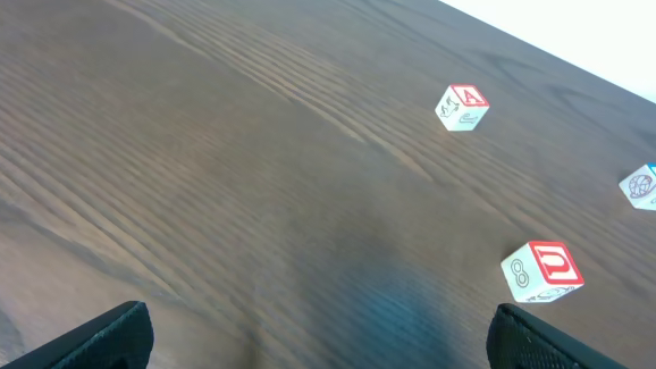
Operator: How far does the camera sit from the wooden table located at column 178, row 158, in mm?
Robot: about 250 mm
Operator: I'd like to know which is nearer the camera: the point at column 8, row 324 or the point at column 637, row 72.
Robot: the point at column 8, row 324
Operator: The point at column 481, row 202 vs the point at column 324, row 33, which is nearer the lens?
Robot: the point at column 481, row 202
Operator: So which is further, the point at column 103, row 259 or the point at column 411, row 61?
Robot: the point at column 411, row 61
